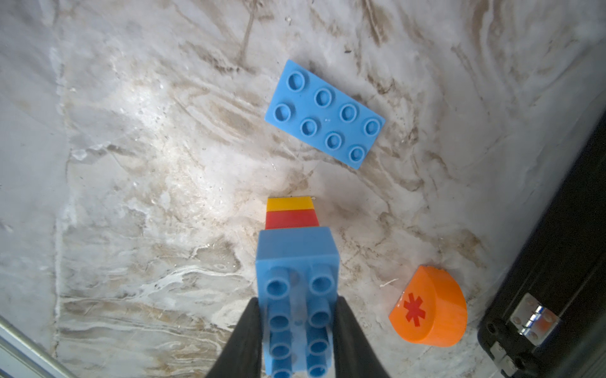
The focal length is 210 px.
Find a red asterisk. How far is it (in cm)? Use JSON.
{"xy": [430, 311], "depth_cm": 17.2}
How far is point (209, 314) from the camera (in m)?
0.19
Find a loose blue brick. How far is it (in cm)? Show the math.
Position in the image: (324, 112)
Endpoints: (275, 89), (373, 143)
Apparent span = √((373 − 275)² + (143 − 89)²) = 112 px
Physical span ≈ 6.3 cm
Depth = focal length × physical span ÷ apparent span = 210 × 6.3 ÷ 112 = 11.8 cm
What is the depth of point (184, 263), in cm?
16.8
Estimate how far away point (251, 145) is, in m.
0.14
